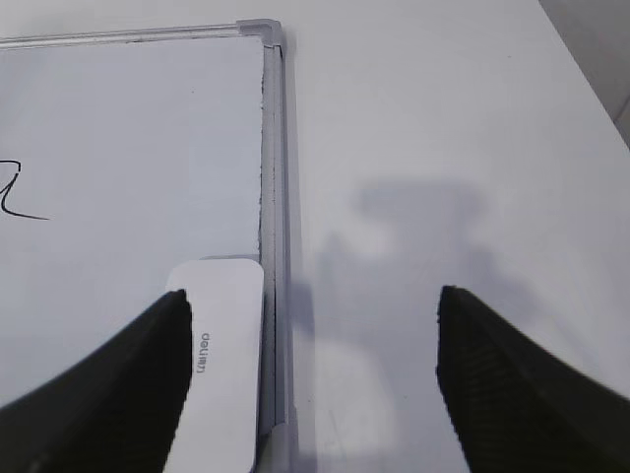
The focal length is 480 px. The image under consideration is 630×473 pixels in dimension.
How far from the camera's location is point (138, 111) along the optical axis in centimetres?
44.0

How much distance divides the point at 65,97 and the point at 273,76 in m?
0.20

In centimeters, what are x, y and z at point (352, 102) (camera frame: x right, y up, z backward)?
(3.3, 10.7, -44.7)

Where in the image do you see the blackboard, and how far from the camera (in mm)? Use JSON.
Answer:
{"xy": [274, 147], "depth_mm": 406}

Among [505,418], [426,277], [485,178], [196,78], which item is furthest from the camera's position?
[196,78]

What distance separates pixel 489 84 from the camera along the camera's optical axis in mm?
456

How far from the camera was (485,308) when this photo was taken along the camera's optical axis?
0.10 meters

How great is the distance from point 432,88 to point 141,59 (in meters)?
0.29

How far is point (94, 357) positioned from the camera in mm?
87

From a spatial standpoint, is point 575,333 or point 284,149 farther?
point 284,149

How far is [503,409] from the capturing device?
84 millimetres

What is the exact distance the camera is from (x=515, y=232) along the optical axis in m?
0.36

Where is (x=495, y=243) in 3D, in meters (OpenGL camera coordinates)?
(0.129, -0.019, -0.352)

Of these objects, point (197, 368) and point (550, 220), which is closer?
point (197, 368)

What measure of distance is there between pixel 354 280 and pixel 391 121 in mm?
165

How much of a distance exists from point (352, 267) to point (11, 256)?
0.24 meters

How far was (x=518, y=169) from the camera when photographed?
0.39 m

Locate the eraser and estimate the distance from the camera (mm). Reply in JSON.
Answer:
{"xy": [220, 346], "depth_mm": 267}

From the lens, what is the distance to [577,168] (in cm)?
39.2
